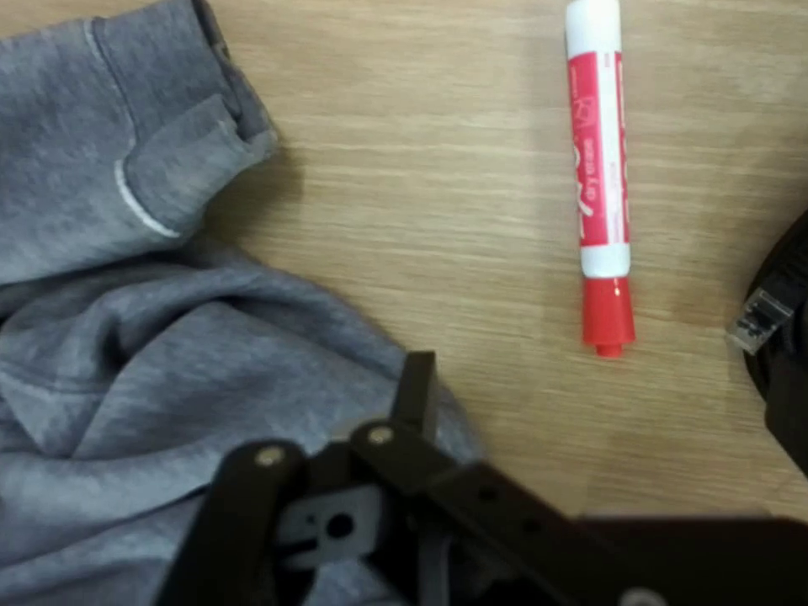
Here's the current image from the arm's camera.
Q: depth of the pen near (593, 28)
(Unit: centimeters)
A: 20.0 cm
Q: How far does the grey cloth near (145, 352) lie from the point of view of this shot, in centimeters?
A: 18.2 cm
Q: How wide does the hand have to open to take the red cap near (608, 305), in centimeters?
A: 1.7 cm
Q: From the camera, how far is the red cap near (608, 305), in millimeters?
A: 212 mm
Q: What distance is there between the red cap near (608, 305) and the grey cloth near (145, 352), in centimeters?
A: 14.7 cm
